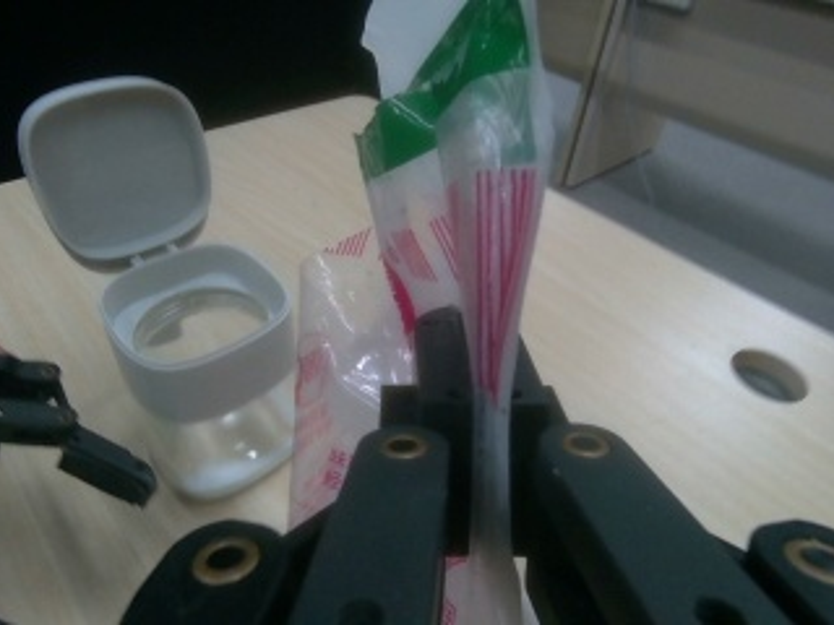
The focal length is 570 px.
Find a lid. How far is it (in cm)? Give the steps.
Location: (113, 149)
Opposite edges: (90, 81), (146, 249)
Apparent span = √((146 - 90)² + (249 - 81)²) = 177 px
Actual span ≈ 7.6 cm
Distance = focal length × actual span / apparent span = 570 × 7.6 / 177 = 24.5 cm
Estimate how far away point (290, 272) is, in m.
0.434
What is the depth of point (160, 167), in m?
0.257
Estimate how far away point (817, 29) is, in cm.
126.1
